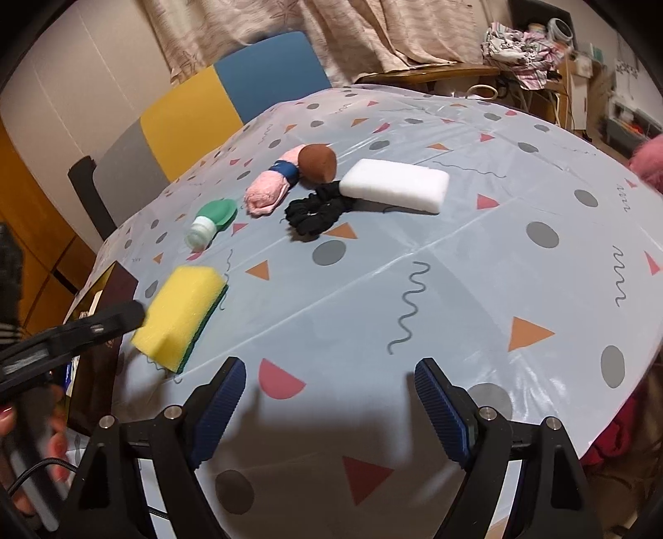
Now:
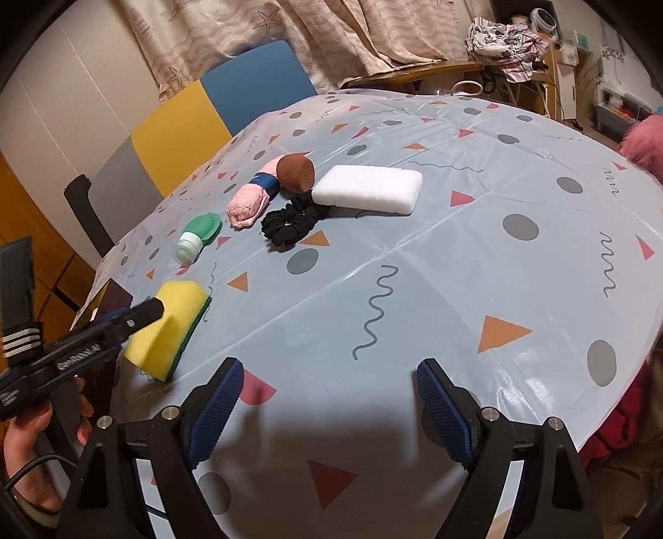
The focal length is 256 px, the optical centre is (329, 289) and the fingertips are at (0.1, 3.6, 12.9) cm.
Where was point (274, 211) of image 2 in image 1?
[298, 200]
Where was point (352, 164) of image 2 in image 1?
[380, 159]
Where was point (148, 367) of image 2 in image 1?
[158, 356]
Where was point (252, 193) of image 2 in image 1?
[273, 181]
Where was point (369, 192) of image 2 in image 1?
[398, 188]
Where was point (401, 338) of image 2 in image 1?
[436, 335]
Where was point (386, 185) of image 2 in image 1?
[415, 183]
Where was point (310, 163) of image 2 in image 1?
[333, 155]
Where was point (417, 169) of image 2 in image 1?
[443, 169]
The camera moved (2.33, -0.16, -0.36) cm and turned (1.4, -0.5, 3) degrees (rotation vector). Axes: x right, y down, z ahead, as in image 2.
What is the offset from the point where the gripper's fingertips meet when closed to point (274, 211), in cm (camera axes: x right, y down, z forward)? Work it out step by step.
Same point in image 1: (298, 200)
Lens distortion: small
Corrected for the turn = (298, 200) rotated by (-1.4, 0.5, -3) degrees = (296, 209)
Parallax in x = 296 - 274 = 22 px
Pixels from centre = 296 - 329 = -33 px
Depth = (focal length * move right - pixels from centre * move ahead) / parallax = (256 * 2.33 - (-33) * (-0.36)) / 22 = (596.48 - 11.88) / 22 = 584.6 / 22 = 26.6 cm
Right of the camera: about -6.0 cm
Down from the camera: about -8.5 cm
Offset = (right, down, depth) - fingertips = (-6.0, -8.5, 26.6) - (0.1, 3.6, 12.9) = (-6.1, -12.1, 13.7) cm
Between the fingers? no
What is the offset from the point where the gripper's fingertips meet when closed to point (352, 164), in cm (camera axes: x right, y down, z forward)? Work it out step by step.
Same point in image 1: (380, 159)
Lens distortion: too large to triangulate
Depth: about 30.0 cm
Right of the camera: about 3.1 cm
Down from the camera: about -16.1 cm
Offset = (right, down, depth) - fingertips = (3.1, -16.1, 30.0) - (0.1, 3.6, 12.9) = (3.0, -19.7, 17.1) cm
Between the fingers? no
